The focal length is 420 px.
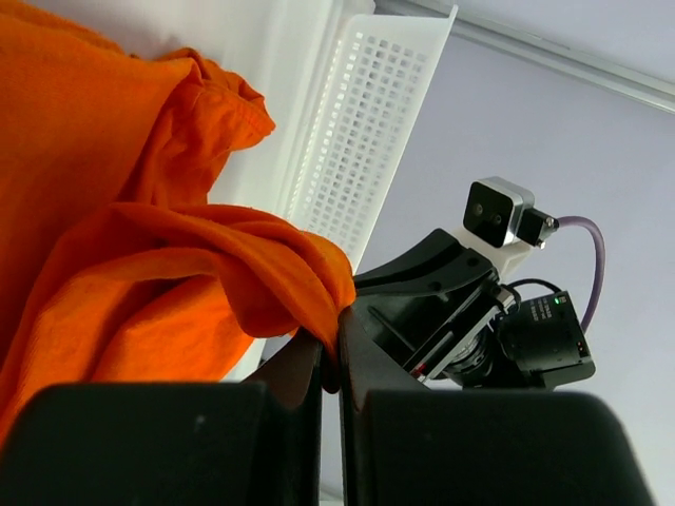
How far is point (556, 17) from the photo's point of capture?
54.3 cm

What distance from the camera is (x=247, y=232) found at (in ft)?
0.46

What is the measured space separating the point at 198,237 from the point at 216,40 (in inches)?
5.17

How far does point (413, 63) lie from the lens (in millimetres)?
413

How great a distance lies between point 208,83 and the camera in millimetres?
184

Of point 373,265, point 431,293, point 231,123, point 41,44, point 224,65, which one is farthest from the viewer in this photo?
point 373,265

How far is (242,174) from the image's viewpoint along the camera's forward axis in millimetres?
319

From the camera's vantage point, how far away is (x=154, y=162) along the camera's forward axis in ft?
0.60

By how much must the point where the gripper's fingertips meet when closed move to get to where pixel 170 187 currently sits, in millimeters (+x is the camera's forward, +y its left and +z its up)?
(50, 78, 51)

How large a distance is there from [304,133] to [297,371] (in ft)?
1.33

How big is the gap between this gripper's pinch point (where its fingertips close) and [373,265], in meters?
0.64

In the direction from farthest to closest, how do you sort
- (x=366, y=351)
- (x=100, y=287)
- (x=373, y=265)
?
(x=373, y=265) > (x=100, y=287) > (x=366, y=351)

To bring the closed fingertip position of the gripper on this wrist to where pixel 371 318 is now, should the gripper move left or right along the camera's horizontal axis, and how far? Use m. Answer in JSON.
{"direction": "right", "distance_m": 0.024}

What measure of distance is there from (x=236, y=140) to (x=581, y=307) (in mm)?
727

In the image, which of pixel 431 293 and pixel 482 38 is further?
pixel 482 38

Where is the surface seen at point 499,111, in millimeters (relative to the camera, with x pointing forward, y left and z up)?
(652, -255, 228)

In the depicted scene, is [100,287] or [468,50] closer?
[100,287]

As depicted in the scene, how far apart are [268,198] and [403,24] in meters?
0.22

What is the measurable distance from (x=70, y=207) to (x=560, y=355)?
1.068 ft

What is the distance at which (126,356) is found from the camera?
157 millimetres

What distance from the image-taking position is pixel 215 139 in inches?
7.84

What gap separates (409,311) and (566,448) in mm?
242

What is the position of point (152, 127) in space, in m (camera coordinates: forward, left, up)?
(0.175, 0.079, 0.055)

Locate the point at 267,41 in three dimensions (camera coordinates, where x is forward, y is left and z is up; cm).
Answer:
(27.2, 4.7, 14.1)

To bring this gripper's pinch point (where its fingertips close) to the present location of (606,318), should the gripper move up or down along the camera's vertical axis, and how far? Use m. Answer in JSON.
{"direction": "down", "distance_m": 0.096}

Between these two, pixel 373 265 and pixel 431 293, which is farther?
pixel 373 265

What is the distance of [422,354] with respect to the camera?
0.891ft
